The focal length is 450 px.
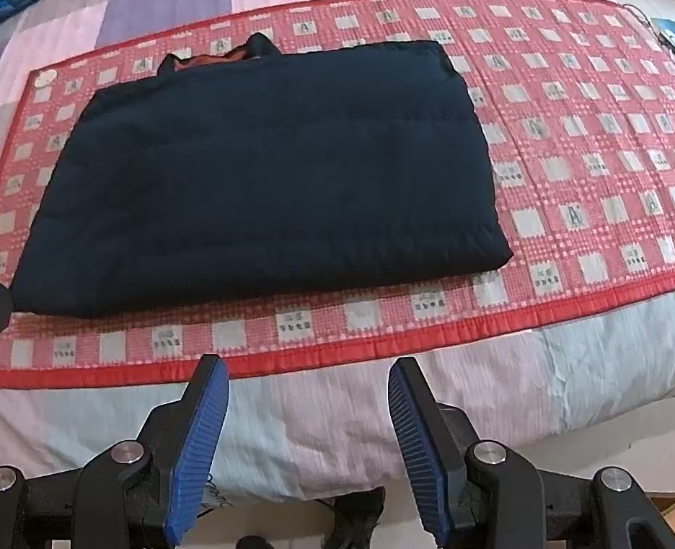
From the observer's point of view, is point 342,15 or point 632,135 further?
point 342,15

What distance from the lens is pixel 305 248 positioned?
488 mm

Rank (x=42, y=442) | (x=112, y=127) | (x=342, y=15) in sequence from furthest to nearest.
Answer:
(x=342, y=15) → (x=112, y=127) → (x=42, y=442)

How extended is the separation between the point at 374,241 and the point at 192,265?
21.0 centimetres

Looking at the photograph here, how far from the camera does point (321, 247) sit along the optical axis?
19.17 inches

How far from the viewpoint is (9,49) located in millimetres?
805

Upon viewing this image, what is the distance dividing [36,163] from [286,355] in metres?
0.584

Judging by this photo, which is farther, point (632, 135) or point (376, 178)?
point (632, 135)

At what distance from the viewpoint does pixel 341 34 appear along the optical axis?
731 millimetres

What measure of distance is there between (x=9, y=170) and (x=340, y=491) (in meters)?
0.784

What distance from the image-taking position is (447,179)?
1.592 feet

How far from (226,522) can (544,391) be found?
74.2cm

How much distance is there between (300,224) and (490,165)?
236 mm

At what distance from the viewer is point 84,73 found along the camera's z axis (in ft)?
2.404

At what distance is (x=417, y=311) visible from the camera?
50.8 centimetres

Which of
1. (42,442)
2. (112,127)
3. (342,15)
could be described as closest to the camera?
(42,442)

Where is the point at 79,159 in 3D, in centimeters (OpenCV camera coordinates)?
(-38.0, -16.8, 55.6)

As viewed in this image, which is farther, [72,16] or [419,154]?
[72,16]

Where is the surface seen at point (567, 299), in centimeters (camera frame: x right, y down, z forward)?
(30.4, 3.5, 52.7)

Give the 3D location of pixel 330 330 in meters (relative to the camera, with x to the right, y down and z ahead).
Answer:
(-0.008, 0.066, 0.517)

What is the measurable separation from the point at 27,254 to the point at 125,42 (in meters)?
0.543

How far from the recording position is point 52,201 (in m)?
0.532

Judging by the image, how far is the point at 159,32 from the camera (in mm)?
768
